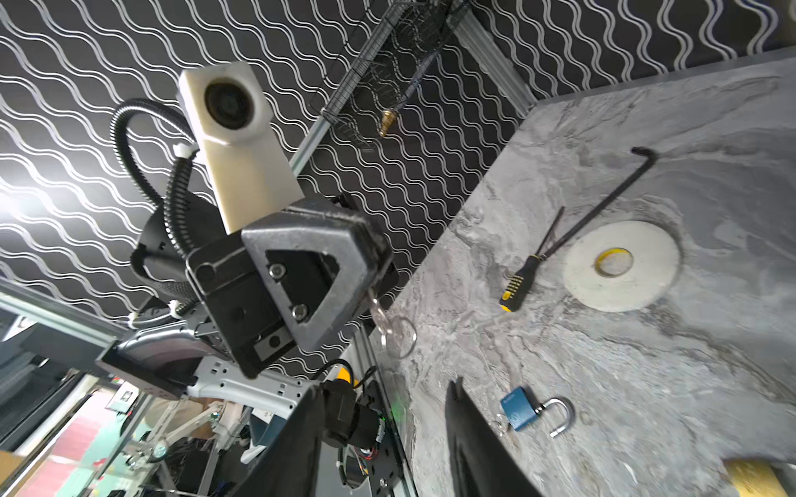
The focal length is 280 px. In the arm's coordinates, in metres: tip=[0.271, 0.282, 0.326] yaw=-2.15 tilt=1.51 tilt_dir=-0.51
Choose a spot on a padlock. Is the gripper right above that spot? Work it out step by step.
Padlock: at (520, 411)
Where the gripper would land: below the image
Error right in the image ≈ -0.075 m
Error up in the image ≈ 0.134 m
Image right, in the arm's axes = (cos(yaw), sin(yaw)) = (cos(-2.15), sin(-2.15)) = (-0.547, -0.837)
Image up, in the arm's axes = (-sin(yaw), cos(yaw)) = (0.837, -0.547)
Move = error right × image right + error up × image up = -0.075 × (-0.547, -0.837) + 0.134 × (0.837, -0.547) = (0.153, -0.011) m
Goal = tip + move = (0.271, 0.282) + (0.153, -0.011) = (0.424, 0.271) m
Length of the move = √(0.153² + (-0.011)²) = 0.153 m
Lined up (within 0.02 m)? 0.153 ≥ 0.02, so no
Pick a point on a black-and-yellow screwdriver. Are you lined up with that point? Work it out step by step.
Black-and-yellow screwdriver: at (515, 292)
Where the gripper would land: below the image
Error right in the image ≈ -0.007 m
Error up in the image ≈ 0.268 m
Image right, in the arm's axes = (cos(yaw), sin(yaw)) = (cos(-2.15), sin(-2.15)) = (-0.547, -0.837)
Image up, in the arm's axes = (-sin(yaw), cos(yaw)) = (0.837, -0.547)
Move = error right × image right + error up × image up = -0.007 × (-0.547, -0.837) + 0.268 × (0.837, -0.547) = (0.228, -0.141) m
Goal = tip + move = (0.271, 0.282) + (0.228, -0.141) = (0.499, 0.141) m
Length of the move = √(0.228² + (-0.141)²) = 0.268 m
Lined up (within 0.02 m)? 0.268 ≥ 0.02, so no
